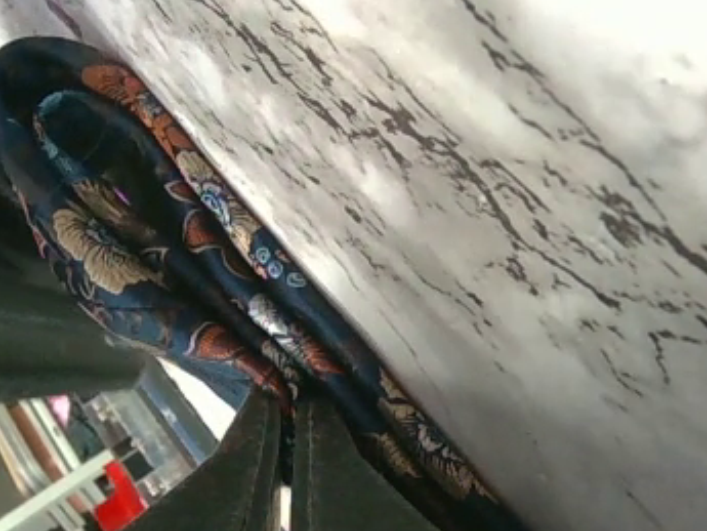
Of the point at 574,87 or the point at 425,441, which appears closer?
the point at 574,87

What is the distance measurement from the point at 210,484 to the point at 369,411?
0.120ft

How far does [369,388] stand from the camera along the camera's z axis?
12.4 centimetres

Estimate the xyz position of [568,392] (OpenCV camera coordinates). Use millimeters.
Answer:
(22, 13, 84)

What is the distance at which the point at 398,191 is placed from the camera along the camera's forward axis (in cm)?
9.1

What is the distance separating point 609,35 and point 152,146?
104 mm

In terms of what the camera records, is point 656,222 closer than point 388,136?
Yes

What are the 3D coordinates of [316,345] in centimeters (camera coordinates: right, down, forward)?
(-0.6, 1.3, 13.0)

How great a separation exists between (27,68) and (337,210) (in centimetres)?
7.8

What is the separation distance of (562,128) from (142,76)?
10.2 centimetres

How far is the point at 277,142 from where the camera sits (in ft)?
0.366

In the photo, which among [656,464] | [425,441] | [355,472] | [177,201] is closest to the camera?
[656,464]

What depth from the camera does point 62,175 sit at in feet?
0.473

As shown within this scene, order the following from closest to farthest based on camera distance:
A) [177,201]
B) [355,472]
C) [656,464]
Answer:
[656,464], [355,472], [177,201]

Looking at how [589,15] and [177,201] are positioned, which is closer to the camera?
[589,15]

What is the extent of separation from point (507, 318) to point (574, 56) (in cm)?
3.5

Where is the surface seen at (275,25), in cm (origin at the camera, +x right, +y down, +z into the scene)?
(-0.9, -2.8, 9.3)

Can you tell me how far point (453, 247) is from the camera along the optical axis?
8.7 cm

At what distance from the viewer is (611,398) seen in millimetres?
78

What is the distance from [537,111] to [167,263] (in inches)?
3.53

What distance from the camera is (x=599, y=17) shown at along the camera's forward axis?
2.17 inches

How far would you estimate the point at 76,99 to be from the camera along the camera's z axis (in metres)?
0.149

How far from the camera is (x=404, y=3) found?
7.2 centimetres
